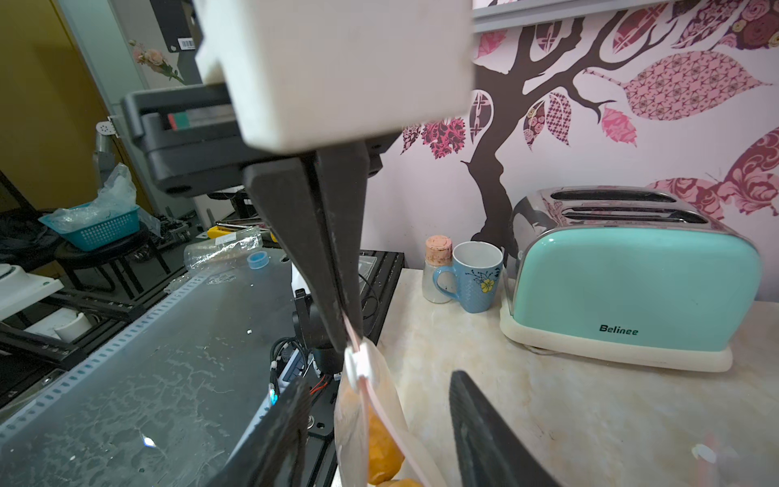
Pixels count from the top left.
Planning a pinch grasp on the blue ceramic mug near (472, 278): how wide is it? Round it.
The blue ceramic mug near (472, 278) has a width of 3 in.
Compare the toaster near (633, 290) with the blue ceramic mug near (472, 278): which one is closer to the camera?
Between the blue ceramic mug near (472, 278) and the toaster near (633, 290), the nearer to the camera turns out to be the toaster.
